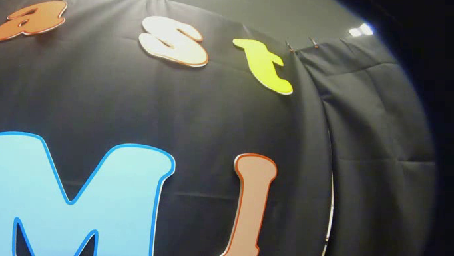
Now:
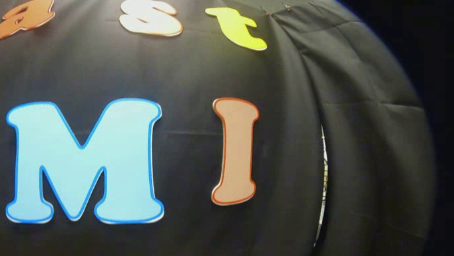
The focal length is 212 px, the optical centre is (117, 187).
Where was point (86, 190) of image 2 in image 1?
[71, 254]
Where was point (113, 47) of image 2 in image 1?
[128, 72]
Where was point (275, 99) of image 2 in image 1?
[293, 152]
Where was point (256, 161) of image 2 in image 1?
[265, 224]
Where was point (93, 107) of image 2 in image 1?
[93, 147]
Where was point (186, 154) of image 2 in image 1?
[194, 218]
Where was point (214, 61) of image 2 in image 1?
[238, 102]
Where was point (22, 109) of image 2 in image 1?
[1, 138]
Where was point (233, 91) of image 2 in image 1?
[254, 142]
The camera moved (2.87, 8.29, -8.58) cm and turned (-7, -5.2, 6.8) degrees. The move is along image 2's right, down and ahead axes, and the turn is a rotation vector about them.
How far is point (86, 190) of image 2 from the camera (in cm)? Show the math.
Same point in image 1: (71, 254)
Lens distortion: too large to triangulate
Estimated depth ≈ 42.1 cm
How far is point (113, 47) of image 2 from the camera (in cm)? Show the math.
Same point in image 1: (128, 72)
Lens distortion: too large to triangulate
Estimated depth ≈ 41.3 cm
